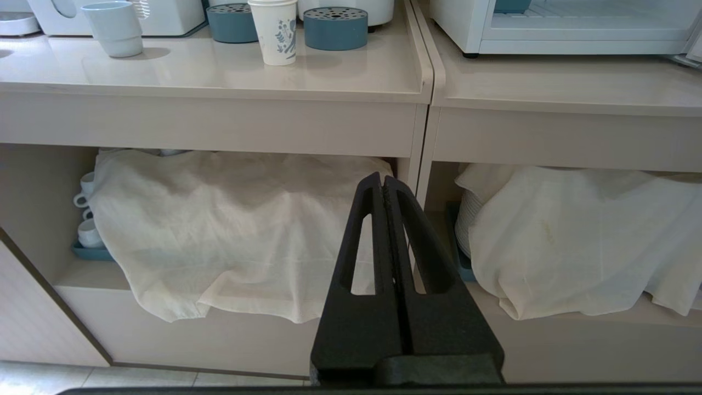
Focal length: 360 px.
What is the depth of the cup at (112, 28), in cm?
55.9
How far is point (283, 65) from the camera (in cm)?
56.9
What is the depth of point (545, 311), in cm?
77.1
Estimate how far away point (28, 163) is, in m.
0.762
